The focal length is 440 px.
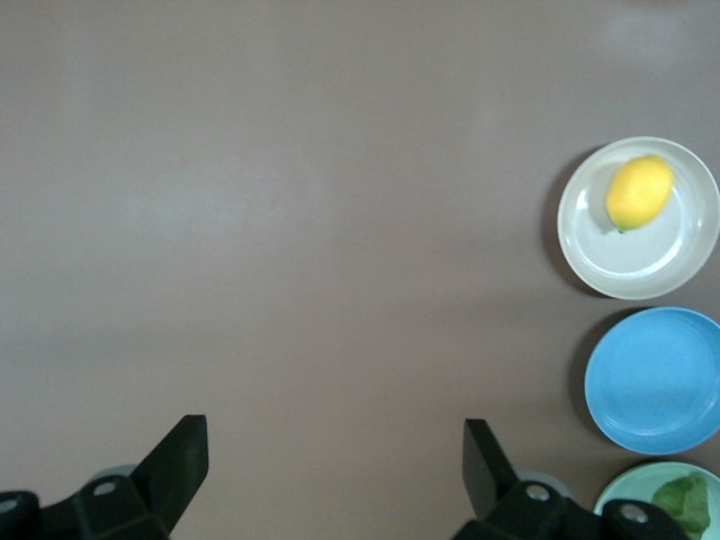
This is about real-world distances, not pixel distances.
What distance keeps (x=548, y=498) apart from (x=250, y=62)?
575mm

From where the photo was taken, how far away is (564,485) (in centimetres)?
59.8

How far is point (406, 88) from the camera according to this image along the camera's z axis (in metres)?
0.542

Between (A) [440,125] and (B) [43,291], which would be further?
(B) [43,291]

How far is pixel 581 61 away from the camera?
0.533 m

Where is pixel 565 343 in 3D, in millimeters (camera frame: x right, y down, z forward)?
(268, 91, 576)

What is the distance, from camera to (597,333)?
22.56 inches

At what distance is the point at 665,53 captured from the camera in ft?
1.738

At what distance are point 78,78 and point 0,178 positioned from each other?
0.169m

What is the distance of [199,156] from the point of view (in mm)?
559

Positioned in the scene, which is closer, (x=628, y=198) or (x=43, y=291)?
(x=628, y=198)

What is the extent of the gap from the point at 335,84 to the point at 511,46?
22.2 cm

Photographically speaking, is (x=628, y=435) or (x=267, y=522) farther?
(x=267, y=522)

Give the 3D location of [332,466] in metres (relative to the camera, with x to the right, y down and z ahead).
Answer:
(-0.043, 0.266, 0.604)

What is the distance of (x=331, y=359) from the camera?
58.6 cm

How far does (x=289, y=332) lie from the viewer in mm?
584

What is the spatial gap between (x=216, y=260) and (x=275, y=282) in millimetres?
83
